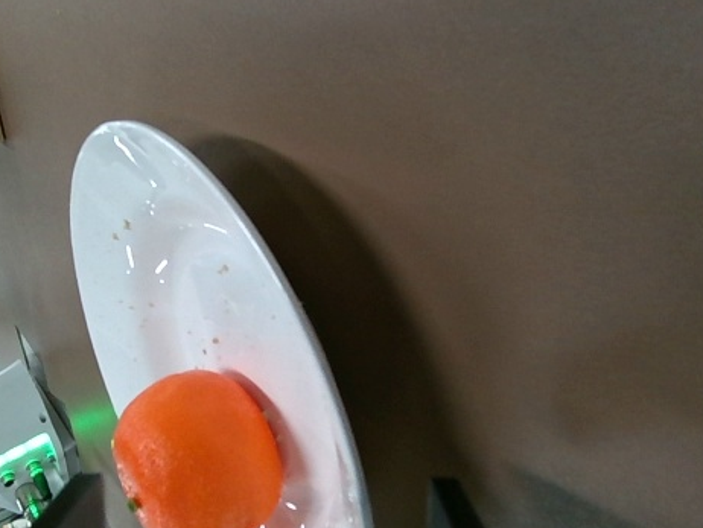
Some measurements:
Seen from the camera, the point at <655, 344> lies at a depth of 12.0 cm.
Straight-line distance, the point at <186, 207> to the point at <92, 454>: 46.7 cm.
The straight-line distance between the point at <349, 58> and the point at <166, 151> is 6.7 cm.
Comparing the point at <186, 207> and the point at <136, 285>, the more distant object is the point at <136, 285>.
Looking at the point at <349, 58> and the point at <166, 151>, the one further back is the point at <166, 151>.
